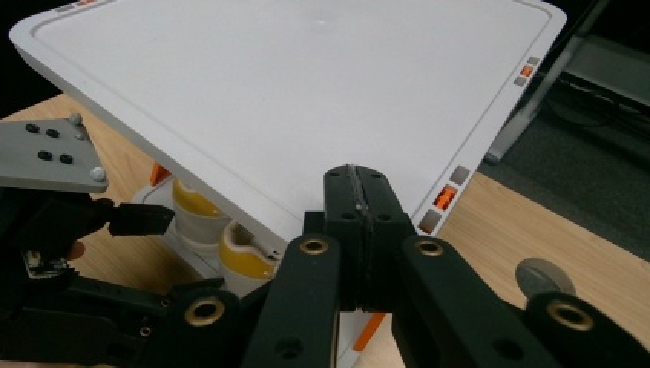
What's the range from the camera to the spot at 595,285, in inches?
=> ~11.3 inches
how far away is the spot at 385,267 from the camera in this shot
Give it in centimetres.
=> ~7.7 centimetres
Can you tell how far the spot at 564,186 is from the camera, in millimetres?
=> ~1203 millimetres
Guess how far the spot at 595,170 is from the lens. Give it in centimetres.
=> ~126.1 centimetres
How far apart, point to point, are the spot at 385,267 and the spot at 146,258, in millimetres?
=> ~262 millimetres
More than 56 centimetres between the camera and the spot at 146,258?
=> no
